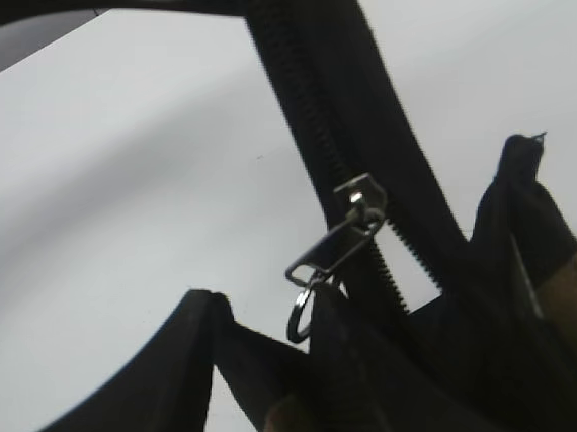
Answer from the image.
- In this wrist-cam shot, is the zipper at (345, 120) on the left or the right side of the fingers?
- Right.
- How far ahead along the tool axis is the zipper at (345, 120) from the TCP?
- 0.2 in.
